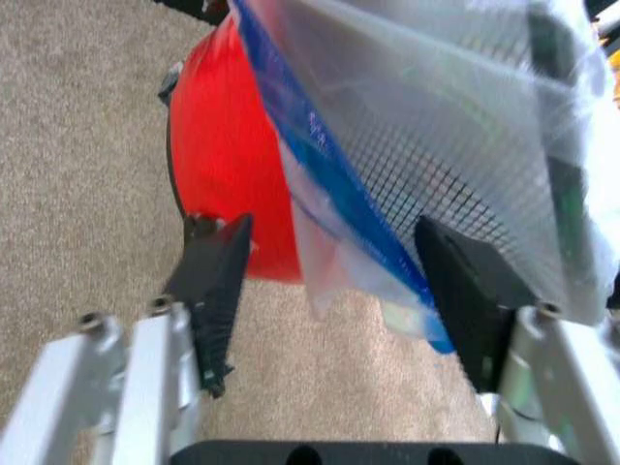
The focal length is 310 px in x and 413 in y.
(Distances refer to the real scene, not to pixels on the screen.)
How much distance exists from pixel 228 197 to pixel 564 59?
0.18m

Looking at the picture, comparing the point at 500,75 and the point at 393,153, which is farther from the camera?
the point at 393,153

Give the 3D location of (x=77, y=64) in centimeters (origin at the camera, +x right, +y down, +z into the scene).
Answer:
(-27.8, -15.3, 37.6)

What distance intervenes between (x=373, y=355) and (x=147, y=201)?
1.376ft

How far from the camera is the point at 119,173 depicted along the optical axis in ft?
1.24

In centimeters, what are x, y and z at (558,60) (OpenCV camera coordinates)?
(7.0, -3.6, 8.7)

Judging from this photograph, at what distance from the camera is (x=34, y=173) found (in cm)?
32.5

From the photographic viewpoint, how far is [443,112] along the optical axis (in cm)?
10.4

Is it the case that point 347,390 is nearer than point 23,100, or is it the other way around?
point 23,100

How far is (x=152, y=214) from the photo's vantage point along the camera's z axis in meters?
0.39

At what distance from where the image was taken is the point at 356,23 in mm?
102

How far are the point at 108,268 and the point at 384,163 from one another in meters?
0.34

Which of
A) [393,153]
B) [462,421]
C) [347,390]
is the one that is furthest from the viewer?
[462,421]

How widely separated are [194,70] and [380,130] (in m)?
0.17

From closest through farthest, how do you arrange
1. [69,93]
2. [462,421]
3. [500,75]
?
[500,75] < [69,93] < [462,421]

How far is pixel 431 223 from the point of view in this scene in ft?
0.37

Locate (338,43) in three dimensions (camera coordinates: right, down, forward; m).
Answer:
(0.010, -0.048, 0.106)

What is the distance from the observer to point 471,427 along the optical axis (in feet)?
2.35

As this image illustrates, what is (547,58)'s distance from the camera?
88mm

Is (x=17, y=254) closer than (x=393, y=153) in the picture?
No

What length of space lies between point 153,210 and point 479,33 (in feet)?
1.27

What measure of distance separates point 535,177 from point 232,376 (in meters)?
0.38

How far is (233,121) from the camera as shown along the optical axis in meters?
0.20
